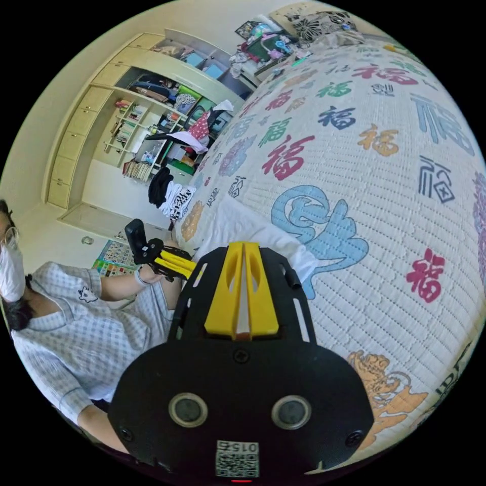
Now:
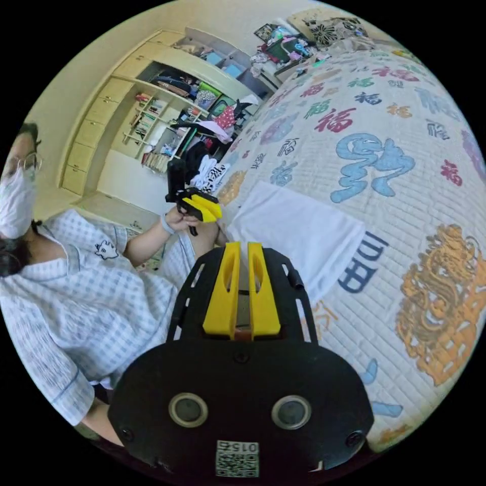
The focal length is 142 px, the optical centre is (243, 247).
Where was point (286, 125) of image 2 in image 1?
[242, 152]
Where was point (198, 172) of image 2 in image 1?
[165, 200]
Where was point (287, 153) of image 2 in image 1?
[233, 197]
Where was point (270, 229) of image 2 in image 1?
hidden
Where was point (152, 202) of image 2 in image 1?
[135, 210]
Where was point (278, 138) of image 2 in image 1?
[231, 171]
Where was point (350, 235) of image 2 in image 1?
hidden
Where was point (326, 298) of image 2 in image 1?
hidden
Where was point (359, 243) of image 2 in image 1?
hidden
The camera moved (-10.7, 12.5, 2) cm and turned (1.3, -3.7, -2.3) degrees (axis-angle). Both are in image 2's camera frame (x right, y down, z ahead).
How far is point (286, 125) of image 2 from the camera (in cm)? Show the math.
In image 1: (242, 152)
Lens distortion: too large to triangulate
Depth by eye ≈ 33.9 cm
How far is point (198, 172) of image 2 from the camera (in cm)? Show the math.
In image 1: (165, 200)
Lens distortion: too large to triangulate
Depth by eye ≈ 57.8 cm
